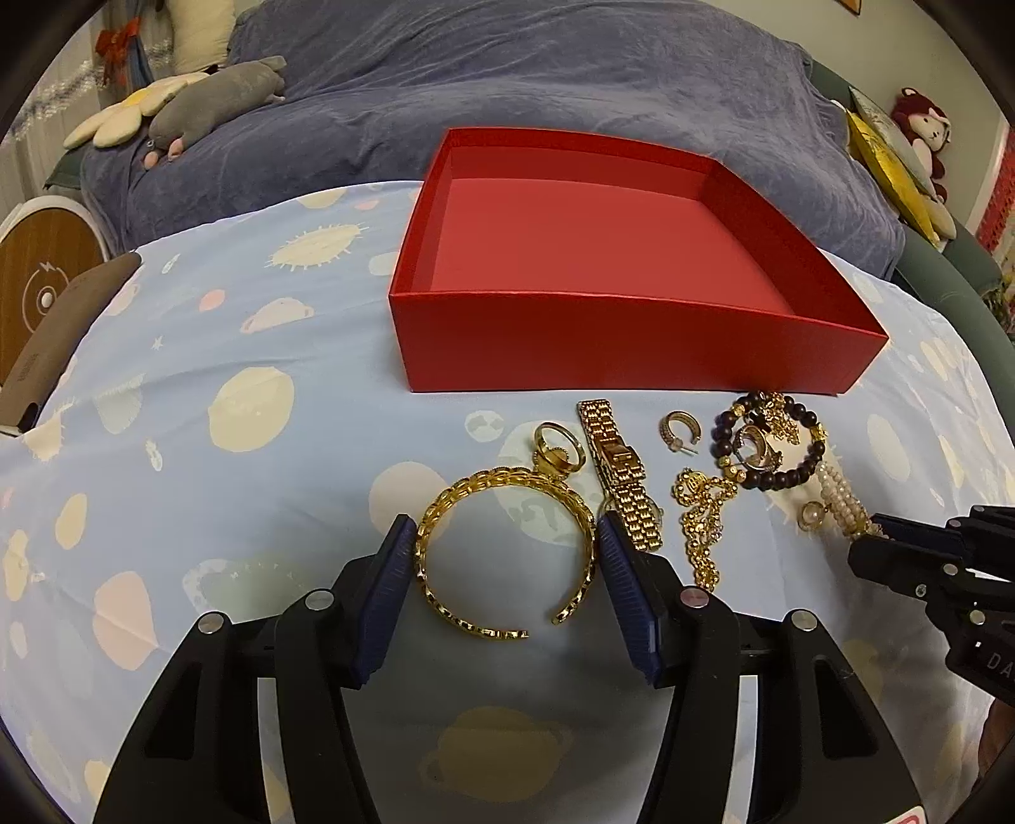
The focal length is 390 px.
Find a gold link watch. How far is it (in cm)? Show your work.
Position in the image: (618, 464)
Edge pixels: (601, 483), (643, 465)
Size in the image = sqrt((643 - 601)^2 + (483 - 465)^2) = 46 px
True size: about 1.6 cm
Depth = focal length * true size / size in the image = 390 * 1.6 / 46 = 13.6 cm
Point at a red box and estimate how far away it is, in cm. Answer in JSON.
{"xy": [558, 258], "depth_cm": 21.7}
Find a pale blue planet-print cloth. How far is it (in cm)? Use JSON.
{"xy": [230, 438], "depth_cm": 13.6}
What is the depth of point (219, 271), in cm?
20.4
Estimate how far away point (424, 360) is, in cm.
14.1
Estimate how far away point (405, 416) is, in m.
0.15
